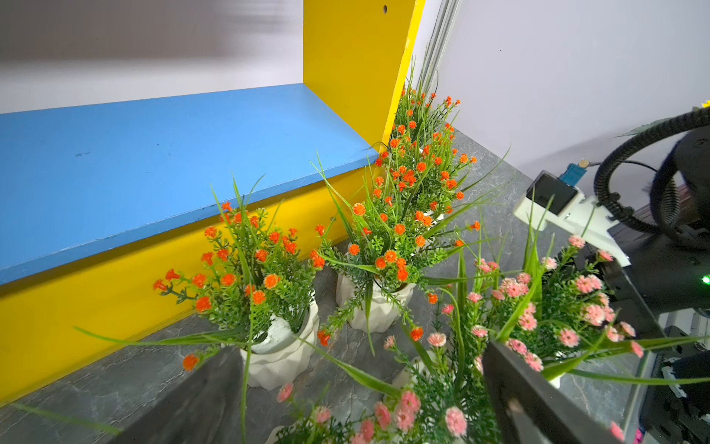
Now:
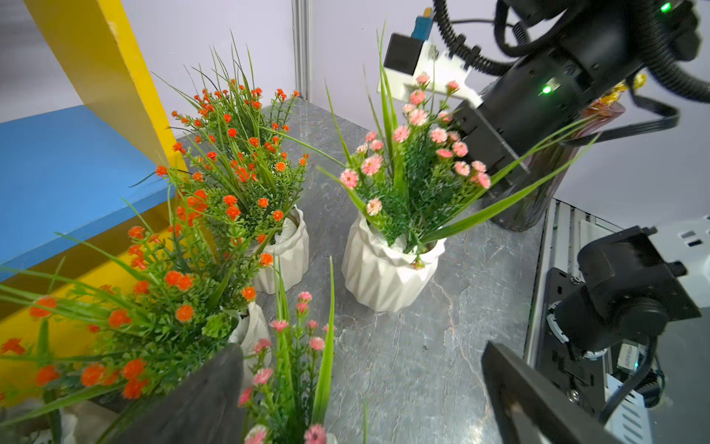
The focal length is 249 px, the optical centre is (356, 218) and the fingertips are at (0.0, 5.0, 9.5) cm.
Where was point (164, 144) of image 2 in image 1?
[387, 125]
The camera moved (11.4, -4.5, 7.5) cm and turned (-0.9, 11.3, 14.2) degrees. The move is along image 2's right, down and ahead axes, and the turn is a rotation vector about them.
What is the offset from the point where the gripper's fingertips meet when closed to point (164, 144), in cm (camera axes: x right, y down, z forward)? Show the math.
In image 1: (387, 125)
Lens distortion: small
Corrected for the turn = (387, 125) rotated by (0.9, -11.3, -14.2) degrees = (314, 121)
Shift in x = 314 - 164 = 150 px
Pixels from centre = 314 - 356 = -42 px
Depth = (focal length * move right - pixels from centre * move ahead) / shift = (249 * 11.4 - (-42) * 7.5) / 150 = (2838.6 - (-315)) / 150 = 3153.6 / 150 = 21.0 cm
Right of the camera ≈ -16.3 cm
Down from the camera ≈ -5.9 cm
From the fingertips = (right, down, depth) - fingertips = (-16.3, -5.9, 21.0) - (0.0, 5.0, 9.5) = (-16.3, -10.9, 11.5) cm
Between the fingers? no
